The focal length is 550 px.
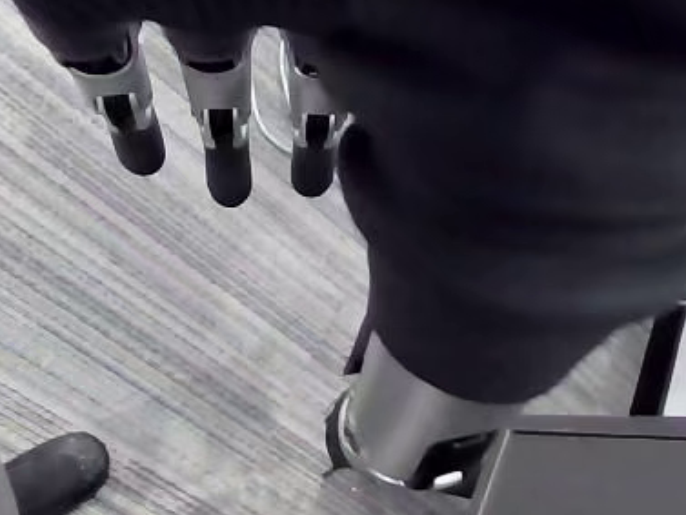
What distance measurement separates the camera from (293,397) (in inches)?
25.58

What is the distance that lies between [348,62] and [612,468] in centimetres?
43.2

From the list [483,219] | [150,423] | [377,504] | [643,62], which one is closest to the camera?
[643,62]

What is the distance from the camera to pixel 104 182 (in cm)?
57.5

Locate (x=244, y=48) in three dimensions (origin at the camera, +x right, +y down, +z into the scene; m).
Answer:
(-0.024, -0.050, 0.131)

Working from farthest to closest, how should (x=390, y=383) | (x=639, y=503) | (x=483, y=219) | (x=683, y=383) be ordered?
(x=683, y=383) > (x=639, y=503) > (x=390, y=383) > (x=483, y=219)

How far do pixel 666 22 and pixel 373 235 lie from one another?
49mm

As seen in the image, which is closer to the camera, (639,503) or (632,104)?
(632,104)

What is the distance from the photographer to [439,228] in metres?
0.09

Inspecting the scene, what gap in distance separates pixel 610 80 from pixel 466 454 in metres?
0.16

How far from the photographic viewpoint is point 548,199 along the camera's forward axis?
0.232 feet

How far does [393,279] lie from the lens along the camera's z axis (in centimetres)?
9.6

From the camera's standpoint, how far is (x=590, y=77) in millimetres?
59

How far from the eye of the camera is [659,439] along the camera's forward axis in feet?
1.32

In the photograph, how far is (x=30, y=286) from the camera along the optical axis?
0.52 m

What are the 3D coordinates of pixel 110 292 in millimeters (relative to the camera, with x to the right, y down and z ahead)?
(-245, 37, 558)

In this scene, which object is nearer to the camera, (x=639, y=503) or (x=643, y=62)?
(x=643, y=62)

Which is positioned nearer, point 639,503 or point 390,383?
point 390,383

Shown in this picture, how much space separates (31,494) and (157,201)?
1.031 feet

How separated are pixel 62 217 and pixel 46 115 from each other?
109mm

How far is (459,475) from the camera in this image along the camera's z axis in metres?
0.21

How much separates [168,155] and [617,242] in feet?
1.99

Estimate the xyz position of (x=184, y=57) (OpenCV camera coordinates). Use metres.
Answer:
(-0.037, -0.046, 0.126)
